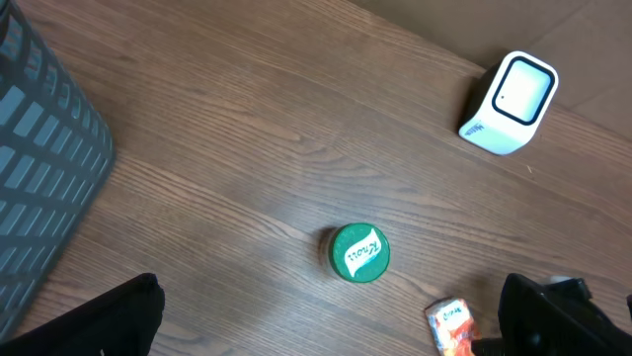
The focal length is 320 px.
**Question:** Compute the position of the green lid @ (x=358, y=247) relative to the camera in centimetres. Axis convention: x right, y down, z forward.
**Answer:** (4.6, 7.4, 34.8)

